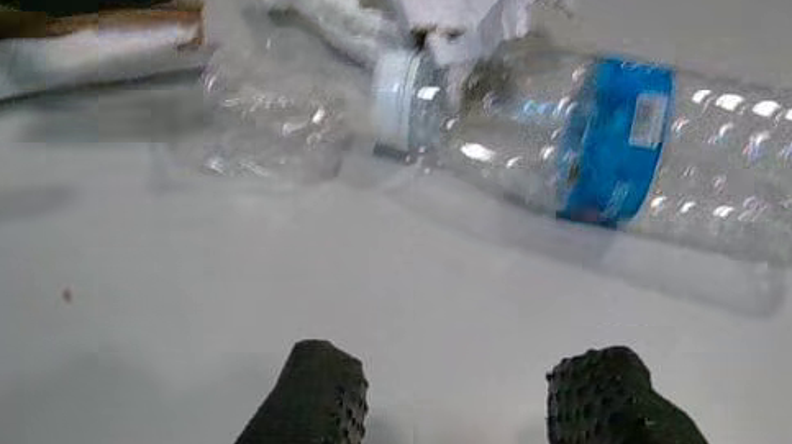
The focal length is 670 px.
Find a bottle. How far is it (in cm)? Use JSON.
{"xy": [746, 171], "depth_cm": 20.2}
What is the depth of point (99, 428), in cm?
15.0
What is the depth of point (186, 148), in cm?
22.1
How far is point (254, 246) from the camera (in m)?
0.20
